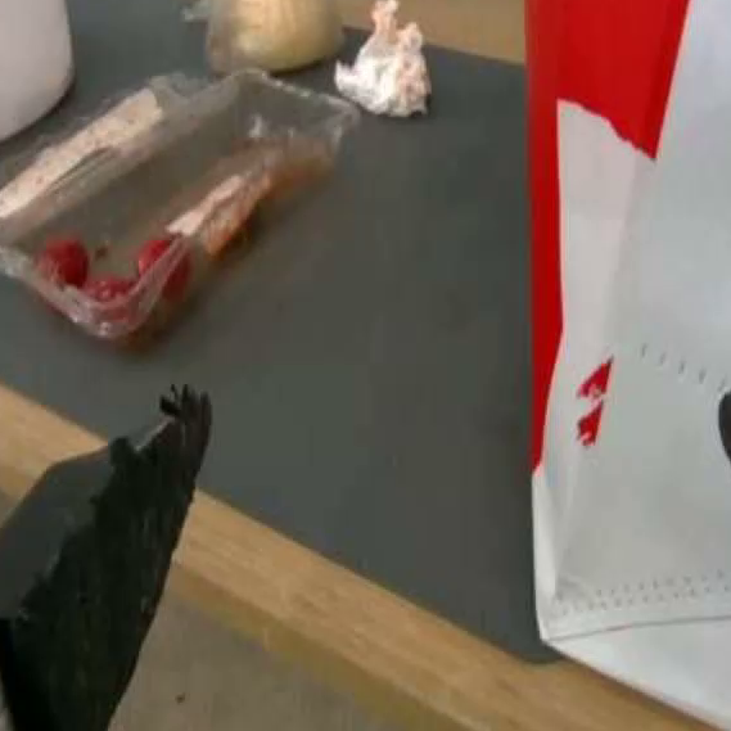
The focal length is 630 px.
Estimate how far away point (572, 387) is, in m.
0.186
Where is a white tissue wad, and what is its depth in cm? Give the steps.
Pixel: (388, 76)
Opposite edges: (363, 44), (431, 86)
Size in pixels = sqrt((431 - 363)**2 + (86 - 44)**2) = 80 px
Actual size ~ 5.6 cm
Distance = focal length * actual size / size in pixels = 630 * 5.6 / 80 = 44.1 cm
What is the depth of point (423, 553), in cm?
24.5
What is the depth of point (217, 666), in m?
1.043
